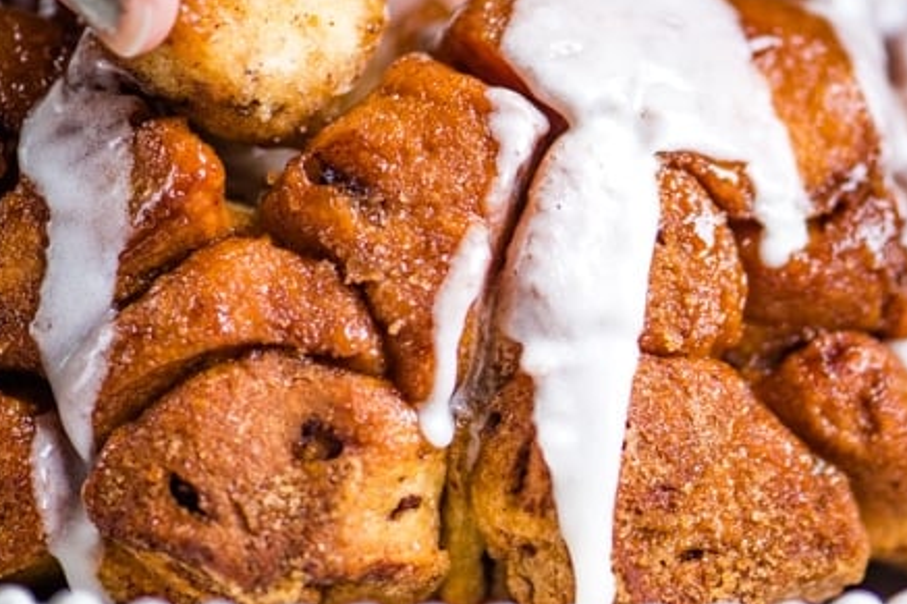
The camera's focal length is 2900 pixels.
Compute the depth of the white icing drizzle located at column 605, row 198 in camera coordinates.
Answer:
36.5cm
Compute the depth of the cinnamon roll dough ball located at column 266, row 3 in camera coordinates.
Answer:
36.0cm
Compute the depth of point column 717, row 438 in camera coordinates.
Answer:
36.9cm
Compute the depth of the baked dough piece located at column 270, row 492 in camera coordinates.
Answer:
35.2cm
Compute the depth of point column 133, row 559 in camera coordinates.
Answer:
35.9cm
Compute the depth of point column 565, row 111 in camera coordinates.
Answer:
36.8cm
